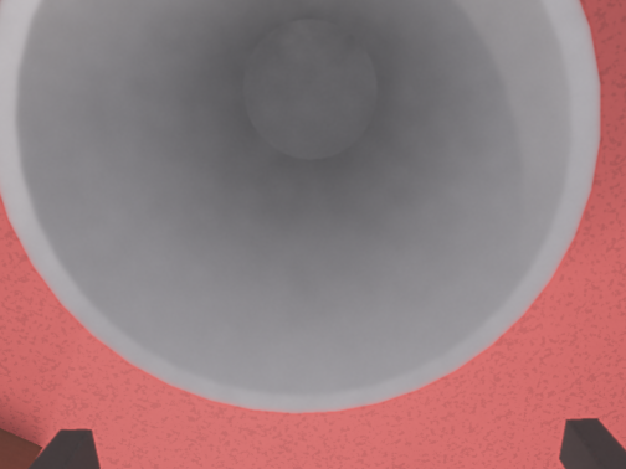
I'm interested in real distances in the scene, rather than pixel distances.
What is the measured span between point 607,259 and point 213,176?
0.477 feet

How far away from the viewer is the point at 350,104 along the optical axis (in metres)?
0.146

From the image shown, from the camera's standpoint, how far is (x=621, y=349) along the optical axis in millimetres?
184

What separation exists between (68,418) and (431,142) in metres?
0.187

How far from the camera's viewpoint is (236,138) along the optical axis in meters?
0.131

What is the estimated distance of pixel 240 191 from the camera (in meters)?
0.113

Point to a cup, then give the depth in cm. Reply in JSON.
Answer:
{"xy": [293, 154], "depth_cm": 15.2}

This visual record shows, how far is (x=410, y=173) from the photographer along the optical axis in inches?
4.05

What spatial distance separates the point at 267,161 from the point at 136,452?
0.147m

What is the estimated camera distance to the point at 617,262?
0.556 feet

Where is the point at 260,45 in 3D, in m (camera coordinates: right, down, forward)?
(-0.015, -0.055, 0.140)

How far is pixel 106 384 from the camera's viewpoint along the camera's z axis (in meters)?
0.191

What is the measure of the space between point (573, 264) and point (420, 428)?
92 millimetres

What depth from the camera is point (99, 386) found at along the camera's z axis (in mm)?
192

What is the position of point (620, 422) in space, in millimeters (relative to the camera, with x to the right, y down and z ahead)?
(131, 80, 198)
